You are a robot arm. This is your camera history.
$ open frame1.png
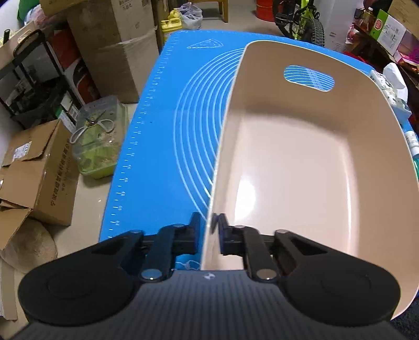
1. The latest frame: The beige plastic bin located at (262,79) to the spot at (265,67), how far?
2 cm
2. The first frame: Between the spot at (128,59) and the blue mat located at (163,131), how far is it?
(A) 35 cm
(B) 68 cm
B
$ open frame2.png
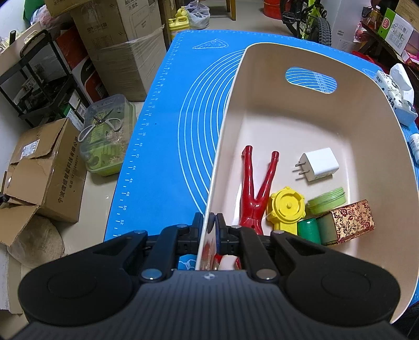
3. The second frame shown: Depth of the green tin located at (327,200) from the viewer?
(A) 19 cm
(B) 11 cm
A
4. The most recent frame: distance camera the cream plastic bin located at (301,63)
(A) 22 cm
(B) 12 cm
A
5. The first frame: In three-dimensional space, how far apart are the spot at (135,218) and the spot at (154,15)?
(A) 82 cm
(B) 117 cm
B
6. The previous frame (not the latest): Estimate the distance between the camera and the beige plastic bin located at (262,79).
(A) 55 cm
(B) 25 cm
B
